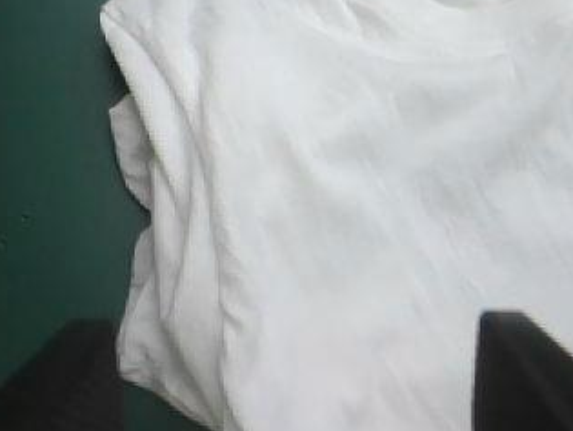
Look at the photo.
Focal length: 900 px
Camera-to-point <128, 335> range? Give it in millimeters. Just the number.
=> 366
Please report the distance between the lens and point <197, 430>. Give it in millimeters. Just the number.
=> 367
How far does point <150, 417> sit from point <321, 13>? Give it in millimeters. Just the number.
=> 189
